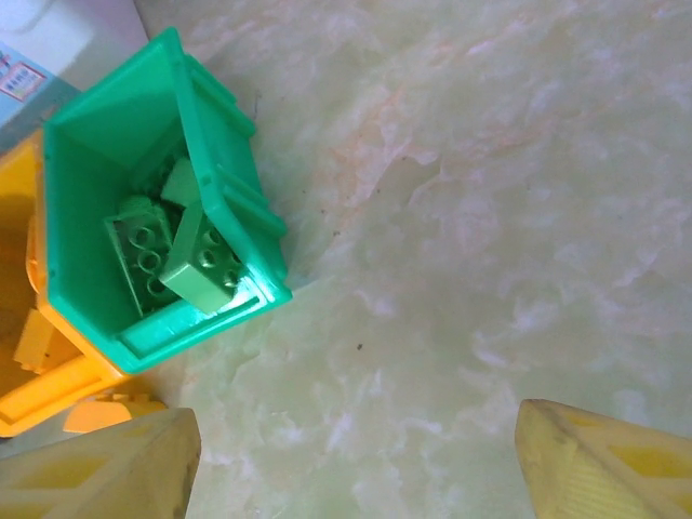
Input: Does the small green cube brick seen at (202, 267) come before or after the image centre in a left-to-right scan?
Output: before
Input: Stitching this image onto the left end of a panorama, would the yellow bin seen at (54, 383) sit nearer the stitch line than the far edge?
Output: no
